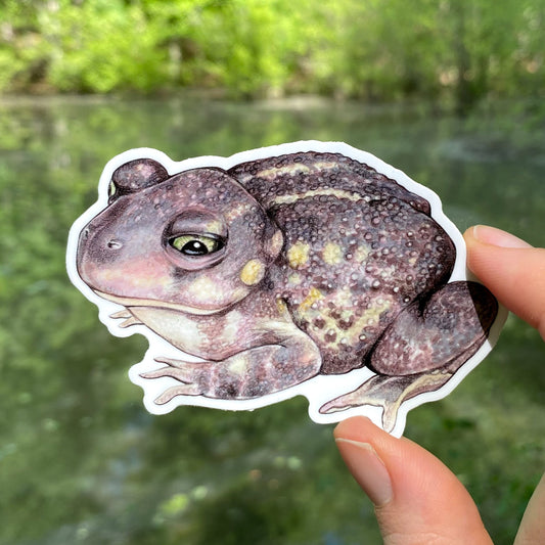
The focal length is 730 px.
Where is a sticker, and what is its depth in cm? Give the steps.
Location: (281, 282)
Edge pixels: (70, 236), (499, 325)
Size in pixels = √((499 - 70)² + (325 - 236)²) = 438 px
Physical size ≈ 7.6 cm
Depth = focal length × physical size / size in pixels = 730 × 7.6 / 438 = 12.7 cm
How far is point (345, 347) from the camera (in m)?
0.127
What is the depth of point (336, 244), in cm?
12.6
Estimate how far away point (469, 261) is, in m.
0.127
